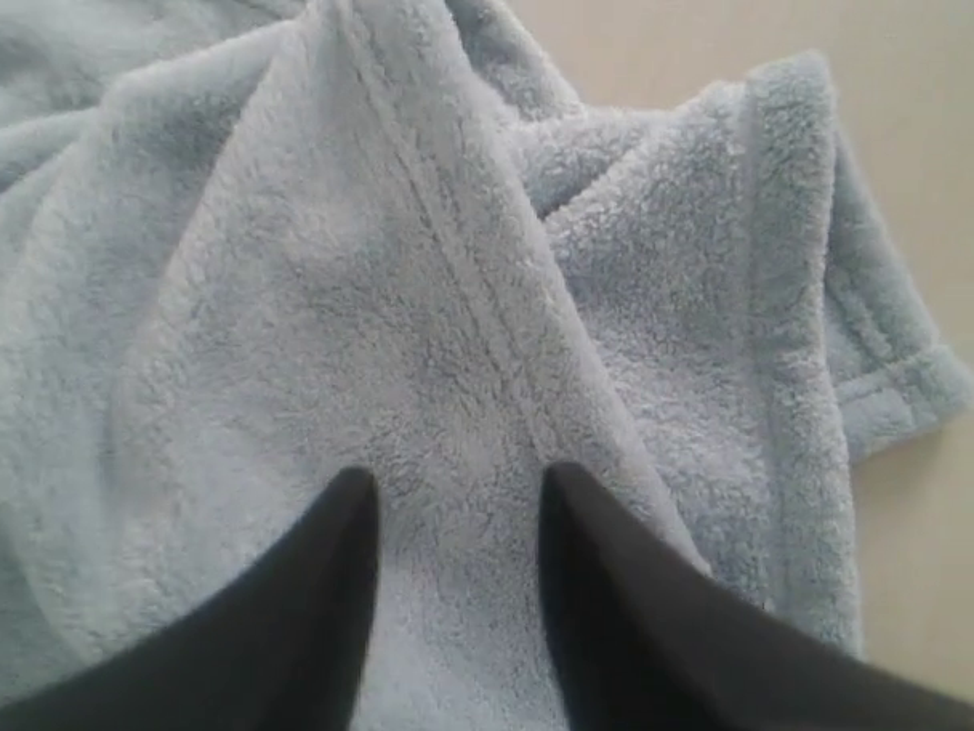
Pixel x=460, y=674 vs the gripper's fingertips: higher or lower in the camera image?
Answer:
Lower
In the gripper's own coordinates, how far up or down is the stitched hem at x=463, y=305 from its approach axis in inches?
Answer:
Up: 0.4 in
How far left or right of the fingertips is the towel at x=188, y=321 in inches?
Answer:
Left: 2.8 in
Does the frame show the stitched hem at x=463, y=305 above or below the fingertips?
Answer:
Above
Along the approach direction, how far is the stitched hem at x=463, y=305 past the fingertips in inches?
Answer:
Roughly 3.7 in
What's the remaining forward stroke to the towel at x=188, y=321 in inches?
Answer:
Roughly 3.7 in
